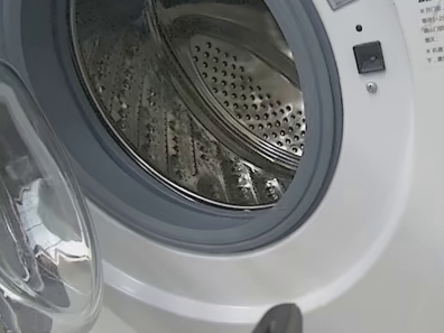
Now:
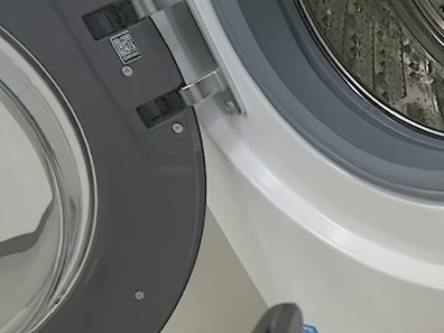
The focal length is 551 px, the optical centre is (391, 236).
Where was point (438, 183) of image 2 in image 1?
[215, 241]
